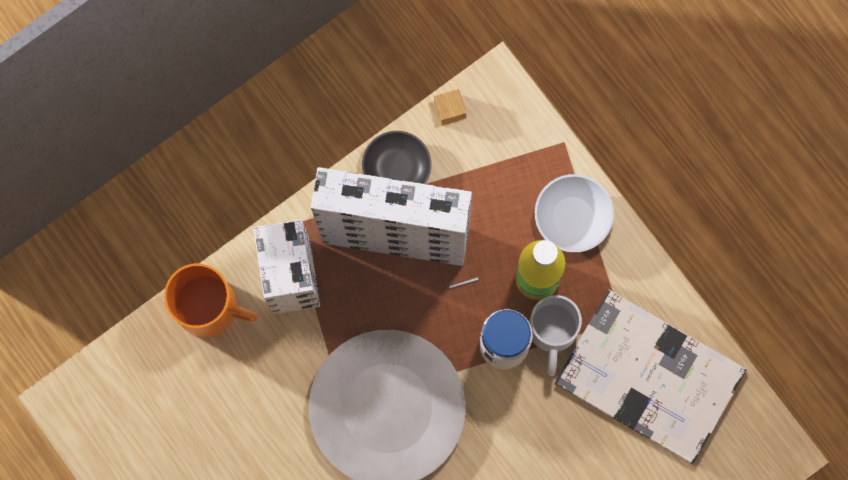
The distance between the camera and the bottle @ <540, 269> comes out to 2.8 meters.
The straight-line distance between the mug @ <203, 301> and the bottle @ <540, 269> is 0.5 meters.
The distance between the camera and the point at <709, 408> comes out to 2.9 meters.
